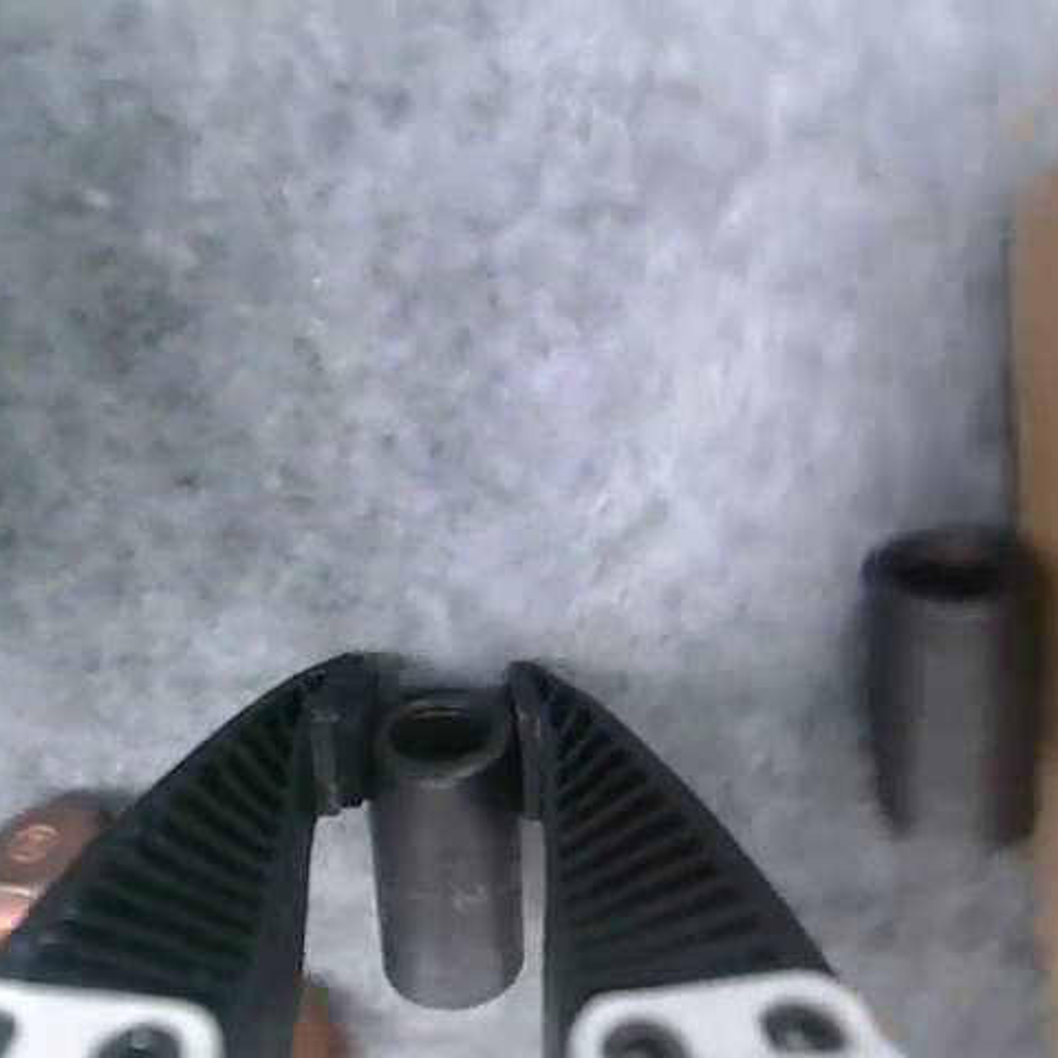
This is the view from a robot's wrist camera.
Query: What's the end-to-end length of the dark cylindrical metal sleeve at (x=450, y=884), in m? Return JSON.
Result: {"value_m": 0.038}
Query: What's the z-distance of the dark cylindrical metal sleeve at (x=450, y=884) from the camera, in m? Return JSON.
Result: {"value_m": 0.110}
